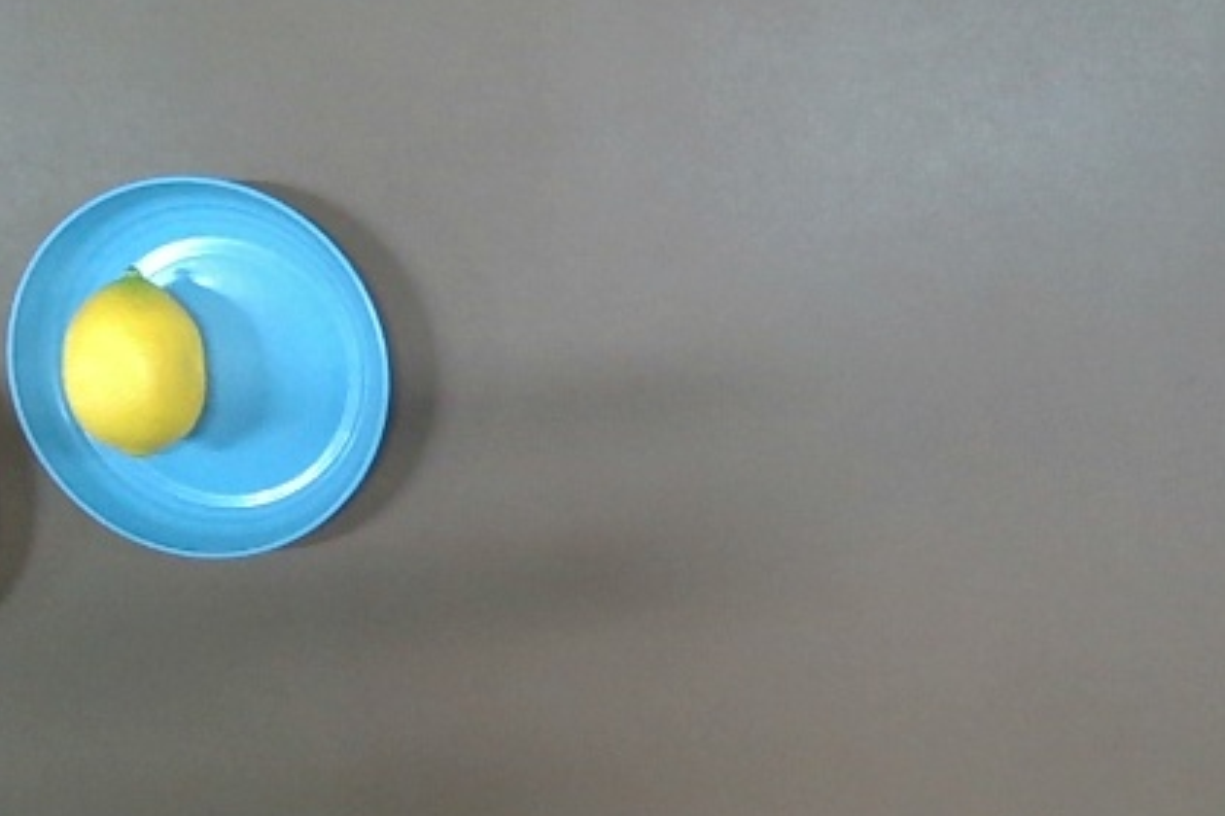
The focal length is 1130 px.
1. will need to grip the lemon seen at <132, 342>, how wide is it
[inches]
Probably around 2.9 in.
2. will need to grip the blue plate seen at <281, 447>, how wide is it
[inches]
Probably around 7.6 in.
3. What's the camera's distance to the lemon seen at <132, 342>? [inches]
21.3 in.
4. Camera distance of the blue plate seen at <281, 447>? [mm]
597 mm from the camera.
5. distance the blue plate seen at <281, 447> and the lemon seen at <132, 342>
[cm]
Estimated: 9.0 cm.
